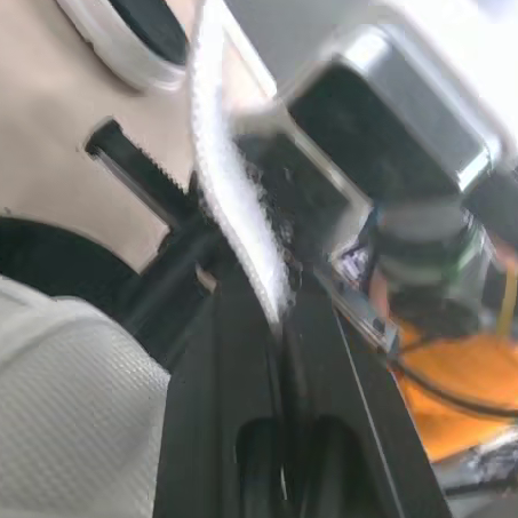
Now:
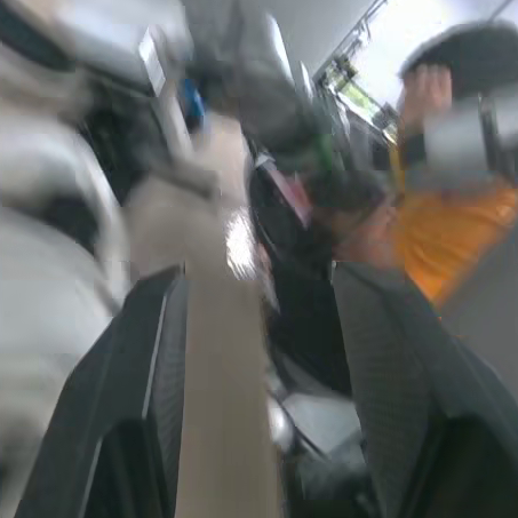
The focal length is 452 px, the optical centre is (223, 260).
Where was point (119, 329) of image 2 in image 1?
on the gripper
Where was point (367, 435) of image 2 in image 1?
on the gripper
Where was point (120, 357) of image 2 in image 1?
on the gripper
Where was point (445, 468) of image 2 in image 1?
on the gripper
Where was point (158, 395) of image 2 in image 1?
on the gripper
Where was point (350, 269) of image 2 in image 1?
on the gripper
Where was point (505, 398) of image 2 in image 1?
on the gripper
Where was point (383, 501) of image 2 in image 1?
on the gripper
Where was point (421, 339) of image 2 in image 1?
on the gripper
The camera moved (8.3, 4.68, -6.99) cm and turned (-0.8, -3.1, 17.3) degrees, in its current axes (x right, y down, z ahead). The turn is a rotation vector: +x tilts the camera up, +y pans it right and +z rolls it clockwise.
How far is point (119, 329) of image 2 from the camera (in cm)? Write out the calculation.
Same point in image 1: it moves with the camera, so can't triangulate
Depth by eye ≈ 7.3 cm
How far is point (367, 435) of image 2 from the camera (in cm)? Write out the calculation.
Same point in image 1: it moves with the camera, so can't triangulate
Depth by eye ≈ 8.1 cm
